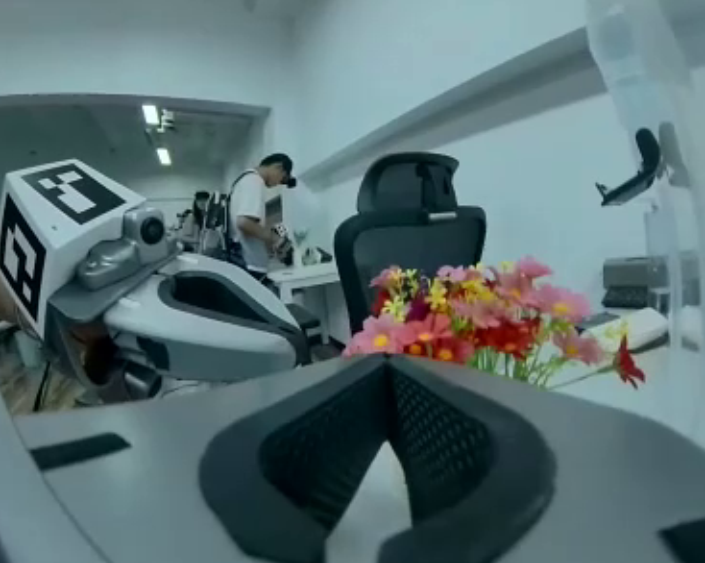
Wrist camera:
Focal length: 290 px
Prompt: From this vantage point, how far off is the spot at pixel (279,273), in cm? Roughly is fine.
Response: Around 180 cm

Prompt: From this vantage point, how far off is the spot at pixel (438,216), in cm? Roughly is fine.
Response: Around 69 cm

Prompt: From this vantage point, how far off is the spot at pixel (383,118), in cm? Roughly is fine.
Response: Around 130 cm

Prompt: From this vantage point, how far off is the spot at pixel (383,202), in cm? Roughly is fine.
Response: Around 75 cm

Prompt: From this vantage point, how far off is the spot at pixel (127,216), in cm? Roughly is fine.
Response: Around 16 cm

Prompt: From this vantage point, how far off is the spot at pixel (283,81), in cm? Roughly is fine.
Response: Around 227 cm

